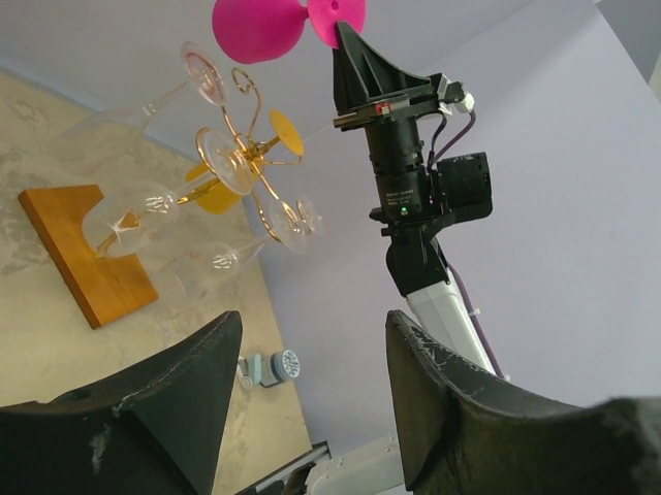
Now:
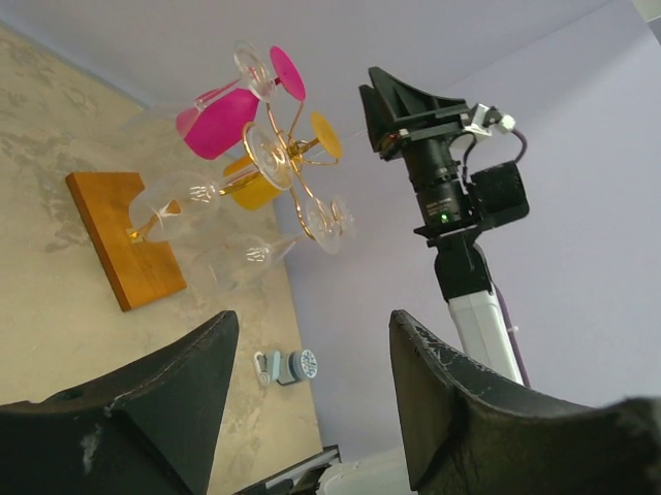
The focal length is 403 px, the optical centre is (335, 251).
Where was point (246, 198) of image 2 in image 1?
[212, 202]
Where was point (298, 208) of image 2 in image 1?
[261, 212]
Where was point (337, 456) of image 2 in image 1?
[326, 452]
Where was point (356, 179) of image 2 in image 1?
[325, 175]
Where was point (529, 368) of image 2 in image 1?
[506, 349]
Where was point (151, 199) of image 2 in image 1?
[105, 214]
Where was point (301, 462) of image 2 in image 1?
[290, 463]
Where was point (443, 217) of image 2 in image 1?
[403, 209]
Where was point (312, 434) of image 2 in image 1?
[300, 433]
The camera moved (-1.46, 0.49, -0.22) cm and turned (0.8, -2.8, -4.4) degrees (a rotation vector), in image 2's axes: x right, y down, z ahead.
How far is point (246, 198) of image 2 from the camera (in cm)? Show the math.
Same point in image 1: (212, 202)
Lens distortion: small
With the camera's turn undone = (212, 202) rotated by (-0.8, 2.8, 4.4) degrees = (237, 200)
Shift in x = 237 - 246 = -9 px, too small to triangulate
Depth: about 61.6 cm
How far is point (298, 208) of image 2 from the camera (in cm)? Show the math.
Same point in image 1: (261, 212)
Lens distortion: small
With the camera's turn undone = (261, 212) rotated by (-0.8, 2.8, 4.4) degrees = (284, 213)
Shift in x = 284 - 298 = -14 px
Pixels from centre = 284 - 335 = -51 px
Depth = (focal length * move right - pixels from centre * move ahead) / shift = (403 * (-1.46) - (-51) * (-0.22)) / (-14) = (-588.38 - 11.22) / (-14) = -599.6 / (-14) = 42.8 cm
